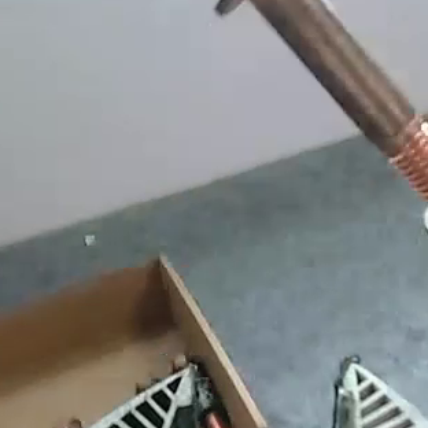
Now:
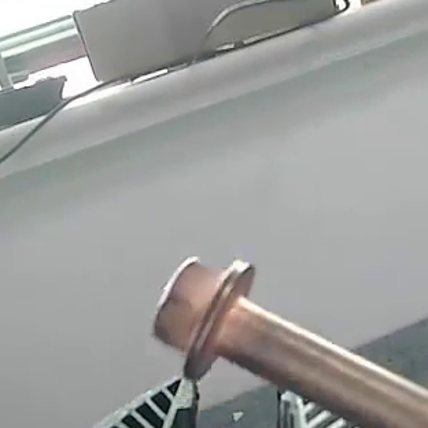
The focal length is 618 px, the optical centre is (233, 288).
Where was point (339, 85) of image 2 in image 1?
out of view
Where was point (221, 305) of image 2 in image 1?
moved
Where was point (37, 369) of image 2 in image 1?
out of view
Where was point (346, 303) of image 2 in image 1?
[212, 135]
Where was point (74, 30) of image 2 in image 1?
out of view
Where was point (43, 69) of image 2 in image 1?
out of view
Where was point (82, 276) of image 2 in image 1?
out of view
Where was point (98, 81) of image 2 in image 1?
out of view
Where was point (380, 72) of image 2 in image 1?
out of view
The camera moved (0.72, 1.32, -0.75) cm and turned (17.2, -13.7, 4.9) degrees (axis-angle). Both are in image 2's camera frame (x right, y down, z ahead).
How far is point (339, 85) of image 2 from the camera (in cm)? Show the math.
In image 1: out of view, so can't triangulate
Estimated depth ~ 47.7 cm
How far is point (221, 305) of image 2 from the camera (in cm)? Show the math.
In image 1: it moved, so can't triangulate
Estimated depth ~ 9.4 cm
